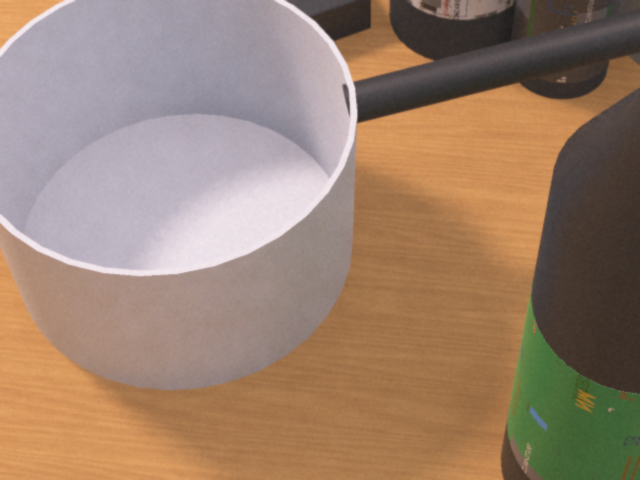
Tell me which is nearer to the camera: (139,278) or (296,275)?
(139,278)

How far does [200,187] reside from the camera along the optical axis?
2.646ft

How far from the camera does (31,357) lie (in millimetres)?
747

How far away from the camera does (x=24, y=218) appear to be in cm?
79.1

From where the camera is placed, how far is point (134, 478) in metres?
0.704

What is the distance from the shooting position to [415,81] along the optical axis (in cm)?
69.7

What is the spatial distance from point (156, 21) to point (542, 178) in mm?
244

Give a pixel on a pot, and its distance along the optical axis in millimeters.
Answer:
(206, 173), 813 millimeters

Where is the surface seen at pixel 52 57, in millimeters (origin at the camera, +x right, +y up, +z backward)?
(-149, 102, -759)

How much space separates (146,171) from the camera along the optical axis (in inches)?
32.07

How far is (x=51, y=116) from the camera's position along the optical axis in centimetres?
78.6

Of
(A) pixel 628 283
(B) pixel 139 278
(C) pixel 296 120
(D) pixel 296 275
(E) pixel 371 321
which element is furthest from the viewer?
(C) pixel 296 120

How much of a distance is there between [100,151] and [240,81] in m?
0.096

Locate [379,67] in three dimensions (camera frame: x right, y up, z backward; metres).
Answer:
(0.038, 0.109, -0.864)

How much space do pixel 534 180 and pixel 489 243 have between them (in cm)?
5.4

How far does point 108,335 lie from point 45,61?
0.548 ft

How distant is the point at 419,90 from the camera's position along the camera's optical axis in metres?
0.697
